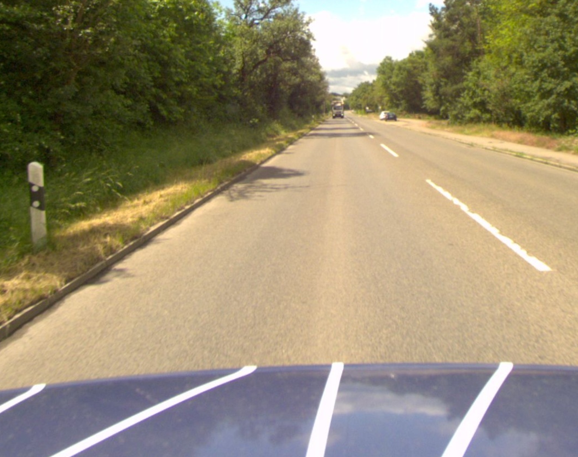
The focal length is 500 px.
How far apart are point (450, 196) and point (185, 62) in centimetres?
1285

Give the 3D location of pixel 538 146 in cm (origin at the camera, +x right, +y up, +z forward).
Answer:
(1024, 320, 1919)

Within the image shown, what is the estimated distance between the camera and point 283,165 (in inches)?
613

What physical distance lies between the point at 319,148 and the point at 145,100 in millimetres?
7938

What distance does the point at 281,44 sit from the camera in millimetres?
28330

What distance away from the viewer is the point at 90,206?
901 centimetres

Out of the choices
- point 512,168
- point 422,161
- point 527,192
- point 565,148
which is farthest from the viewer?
point 565,148

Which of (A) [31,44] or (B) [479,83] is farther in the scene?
(B) [479,83]

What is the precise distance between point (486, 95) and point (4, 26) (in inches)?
1205

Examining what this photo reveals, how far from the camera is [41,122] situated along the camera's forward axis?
1026 centimetres

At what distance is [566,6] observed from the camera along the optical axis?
22.0 m

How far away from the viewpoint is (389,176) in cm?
1216

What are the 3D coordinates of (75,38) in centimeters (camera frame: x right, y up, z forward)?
(-416, 371, 969)

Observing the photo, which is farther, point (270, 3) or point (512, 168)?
point (270, 3)

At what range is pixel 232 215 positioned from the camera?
857 cm

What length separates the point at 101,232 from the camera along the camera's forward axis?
711cm

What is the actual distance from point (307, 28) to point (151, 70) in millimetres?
16220

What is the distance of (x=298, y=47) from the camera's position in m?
30.7

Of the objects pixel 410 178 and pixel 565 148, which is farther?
pixel 565 148

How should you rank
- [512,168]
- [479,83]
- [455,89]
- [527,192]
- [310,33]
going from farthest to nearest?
[455,89] > [479,83] > [310,33] > [512,168] > [527,192]

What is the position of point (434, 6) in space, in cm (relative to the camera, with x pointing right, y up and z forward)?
(1189, 1771, 3680)

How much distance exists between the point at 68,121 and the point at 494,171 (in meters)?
10.4

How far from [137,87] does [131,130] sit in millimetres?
1440
